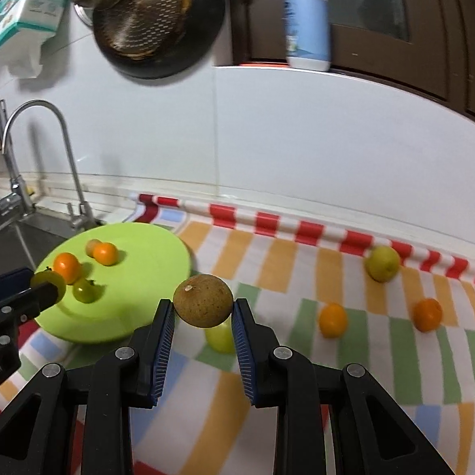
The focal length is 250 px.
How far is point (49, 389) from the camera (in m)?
0.054
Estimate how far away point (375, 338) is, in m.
0.209
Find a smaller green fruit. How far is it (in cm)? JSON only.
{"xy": [382, 264], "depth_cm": 25.9}
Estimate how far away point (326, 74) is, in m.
0.233
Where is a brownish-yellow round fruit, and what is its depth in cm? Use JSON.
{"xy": [202, 300], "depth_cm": 10.8}
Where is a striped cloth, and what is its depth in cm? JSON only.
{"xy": [260, 260], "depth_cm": 33.1}
